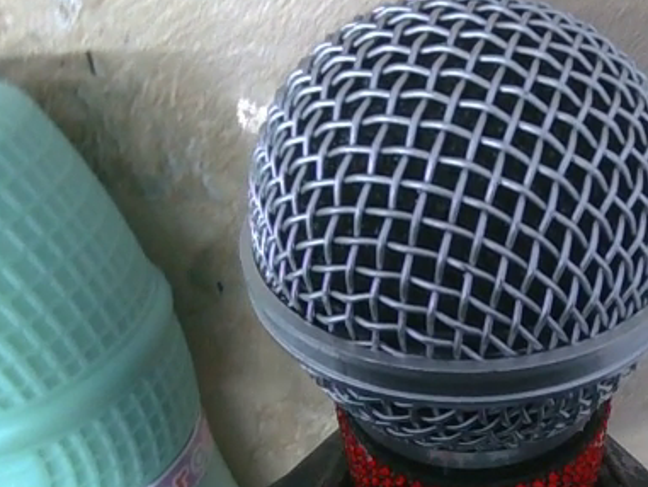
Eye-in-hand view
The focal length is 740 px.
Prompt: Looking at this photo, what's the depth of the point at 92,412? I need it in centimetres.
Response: That's 11.4 centimetres.

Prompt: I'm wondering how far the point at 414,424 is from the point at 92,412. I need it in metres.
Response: Straight line: 0.055 metres.

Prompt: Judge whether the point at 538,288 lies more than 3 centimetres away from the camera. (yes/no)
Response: Yes

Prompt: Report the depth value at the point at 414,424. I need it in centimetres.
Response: Close to 7.8 centimetres.

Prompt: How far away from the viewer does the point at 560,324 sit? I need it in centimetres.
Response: Approximately 6.8 centimetres.

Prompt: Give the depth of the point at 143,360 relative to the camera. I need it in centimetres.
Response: Somewhere near 11.8 centimetres.

